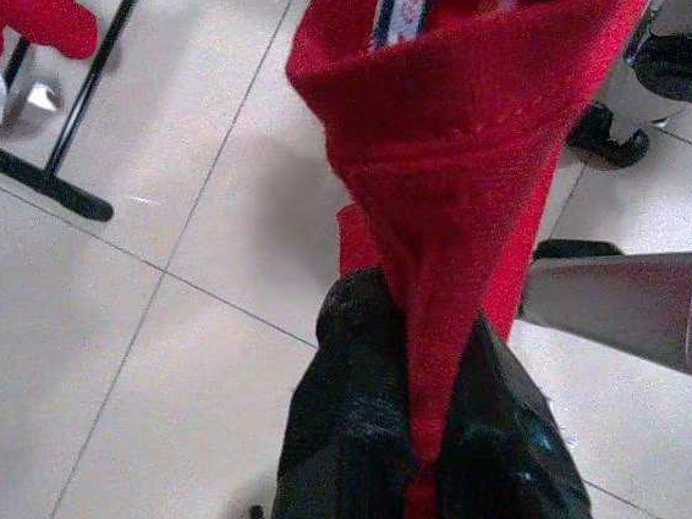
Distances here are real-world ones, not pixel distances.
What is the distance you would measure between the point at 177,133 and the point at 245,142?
12.2 centimetres

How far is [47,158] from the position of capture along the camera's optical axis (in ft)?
2.949

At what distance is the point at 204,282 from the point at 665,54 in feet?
2.310

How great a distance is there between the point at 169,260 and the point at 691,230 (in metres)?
0.838

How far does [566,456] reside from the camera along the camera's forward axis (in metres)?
0.059

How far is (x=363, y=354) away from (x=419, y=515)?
22 mm

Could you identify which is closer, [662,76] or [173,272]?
[662,76]

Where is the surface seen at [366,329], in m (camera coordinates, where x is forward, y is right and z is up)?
(0.064, 0.003, -0.009)

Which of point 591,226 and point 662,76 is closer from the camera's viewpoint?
point 662,76

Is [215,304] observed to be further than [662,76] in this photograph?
Yes

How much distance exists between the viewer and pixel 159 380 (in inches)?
33.69

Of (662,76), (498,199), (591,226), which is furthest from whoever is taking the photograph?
(591,226)

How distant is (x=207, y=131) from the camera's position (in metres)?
0.848

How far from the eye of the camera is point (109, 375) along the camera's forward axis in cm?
86.4

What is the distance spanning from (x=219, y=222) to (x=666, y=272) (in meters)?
0.680

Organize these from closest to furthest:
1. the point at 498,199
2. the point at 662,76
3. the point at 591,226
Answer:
the point at 498,199 → the point at 662,76 → the point at 591,226

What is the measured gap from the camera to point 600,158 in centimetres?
74.0

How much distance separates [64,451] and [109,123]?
579 mm

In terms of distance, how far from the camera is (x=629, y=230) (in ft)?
2.444

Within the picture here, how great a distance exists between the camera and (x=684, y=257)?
12.45 inches

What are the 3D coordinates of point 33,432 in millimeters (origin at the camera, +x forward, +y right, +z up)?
(884, -549, -306)

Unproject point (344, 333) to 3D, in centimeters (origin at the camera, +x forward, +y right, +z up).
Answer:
(6.4, 0.0, -1.0)

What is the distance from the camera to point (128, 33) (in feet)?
2.814
